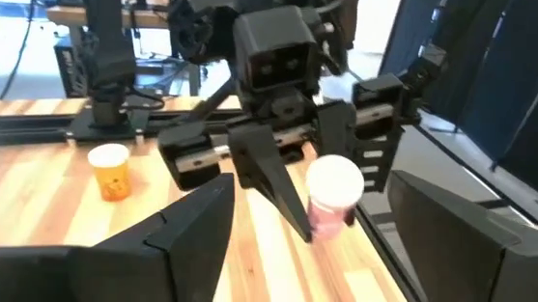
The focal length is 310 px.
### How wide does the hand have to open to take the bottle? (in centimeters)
About 2.4 centimetres.

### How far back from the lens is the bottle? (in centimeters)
About 14.4 centimetres.

